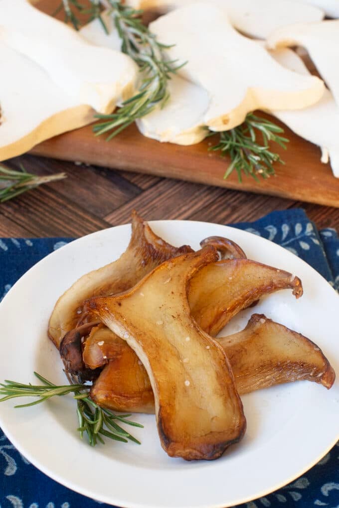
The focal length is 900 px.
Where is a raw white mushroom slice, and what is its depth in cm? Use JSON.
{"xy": [231, 67], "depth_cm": 62.8}
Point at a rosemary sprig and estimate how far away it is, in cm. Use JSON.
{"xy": [251, 148], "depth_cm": 60.1}
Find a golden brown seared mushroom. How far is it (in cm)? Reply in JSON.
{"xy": [245, 356], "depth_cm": 46.1}
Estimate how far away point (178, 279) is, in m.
0.467
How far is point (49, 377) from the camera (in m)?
0.465
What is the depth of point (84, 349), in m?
0.448
